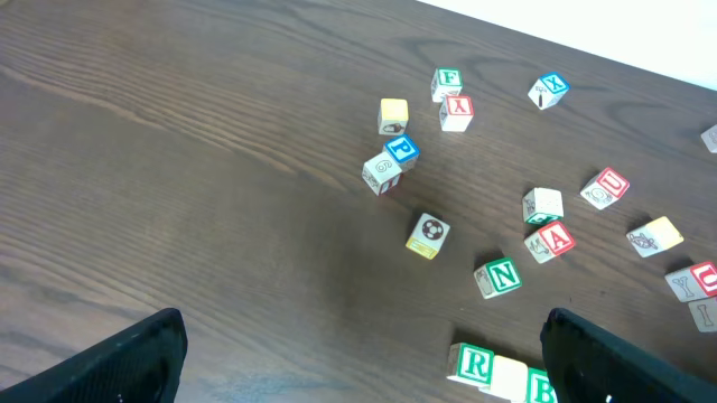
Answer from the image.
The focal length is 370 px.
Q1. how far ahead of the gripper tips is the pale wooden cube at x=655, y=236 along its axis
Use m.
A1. 0.253 m

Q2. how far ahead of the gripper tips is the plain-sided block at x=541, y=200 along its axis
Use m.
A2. 0.274 m

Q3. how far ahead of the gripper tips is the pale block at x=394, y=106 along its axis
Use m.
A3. 0.354 m

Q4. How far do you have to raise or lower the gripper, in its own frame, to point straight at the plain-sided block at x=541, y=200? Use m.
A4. down 0.095 m

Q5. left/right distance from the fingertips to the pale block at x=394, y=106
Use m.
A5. right 0.039 m

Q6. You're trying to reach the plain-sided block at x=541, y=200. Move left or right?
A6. right

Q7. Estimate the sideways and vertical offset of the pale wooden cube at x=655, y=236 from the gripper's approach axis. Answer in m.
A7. right 0.309 m; down 0.126 m

